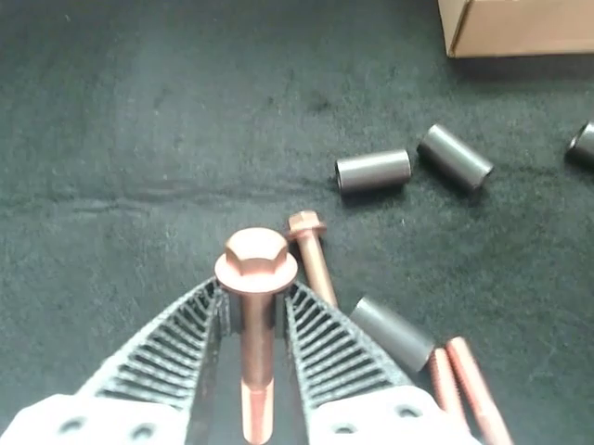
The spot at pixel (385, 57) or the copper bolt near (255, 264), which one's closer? the copper bolt near (255, 264)
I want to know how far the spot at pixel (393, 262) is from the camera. 19.9 cm
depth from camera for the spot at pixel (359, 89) 24.0 cm
